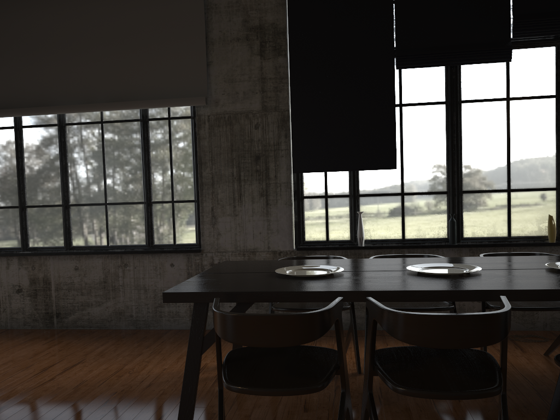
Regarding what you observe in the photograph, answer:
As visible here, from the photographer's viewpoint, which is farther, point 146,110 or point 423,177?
point 146,110

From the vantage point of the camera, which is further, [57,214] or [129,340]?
[57,214]

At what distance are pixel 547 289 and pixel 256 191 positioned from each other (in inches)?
143

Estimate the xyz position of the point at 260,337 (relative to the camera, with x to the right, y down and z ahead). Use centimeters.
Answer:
(-10, 57, 246)

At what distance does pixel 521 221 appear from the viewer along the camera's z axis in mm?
5552

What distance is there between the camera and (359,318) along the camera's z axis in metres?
5.76

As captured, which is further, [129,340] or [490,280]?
[129,340]

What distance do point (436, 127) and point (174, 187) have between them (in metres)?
3.23

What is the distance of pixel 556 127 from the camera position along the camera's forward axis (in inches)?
215

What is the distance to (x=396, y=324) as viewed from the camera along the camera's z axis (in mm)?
2420

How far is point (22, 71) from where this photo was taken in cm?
612

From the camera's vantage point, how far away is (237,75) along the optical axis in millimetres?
5792

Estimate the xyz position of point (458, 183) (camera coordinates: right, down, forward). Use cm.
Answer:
(205, -49, 559)

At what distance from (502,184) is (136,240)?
4471 mm

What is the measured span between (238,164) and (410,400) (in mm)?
3325

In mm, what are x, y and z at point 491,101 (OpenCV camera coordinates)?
(2414, -1415, 5522)

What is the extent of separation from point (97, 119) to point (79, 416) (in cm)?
385

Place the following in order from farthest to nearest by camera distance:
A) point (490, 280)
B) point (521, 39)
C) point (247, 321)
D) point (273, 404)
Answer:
point (521, 39) > point (273, 404) > point (490, 280) > point (247, 321)

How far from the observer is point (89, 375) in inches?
177

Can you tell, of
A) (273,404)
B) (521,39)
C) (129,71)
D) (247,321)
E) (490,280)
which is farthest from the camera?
(129,71)

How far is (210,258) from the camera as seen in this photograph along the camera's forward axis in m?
5.96

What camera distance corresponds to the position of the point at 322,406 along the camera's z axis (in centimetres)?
365

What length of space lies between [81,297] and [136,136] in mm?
2174
